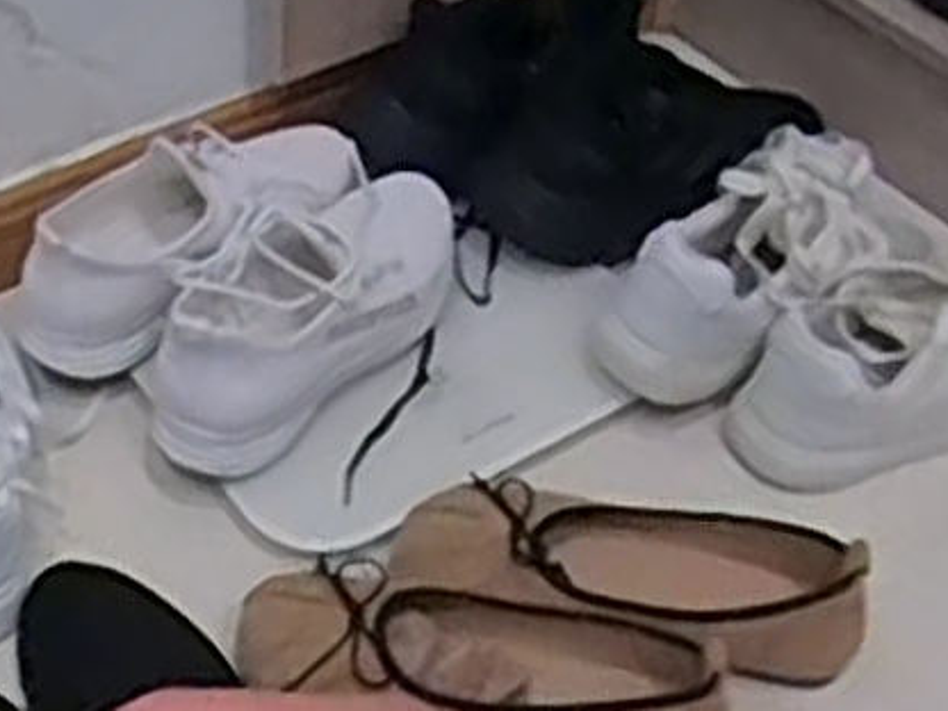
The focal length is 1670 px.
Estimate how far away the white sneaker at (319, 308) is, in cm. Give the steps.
Opposite edges: (153, 440), (443, 192)
Physical span across the view ≈ 22.1 cm
Apparent span = sqrt((443 - 153)^2 + (440 - 192)^2) = 382 px
Distance from the camera = focal length * physical span / apparent span = 1670 * 22.1 / 382 = 96.6 cm
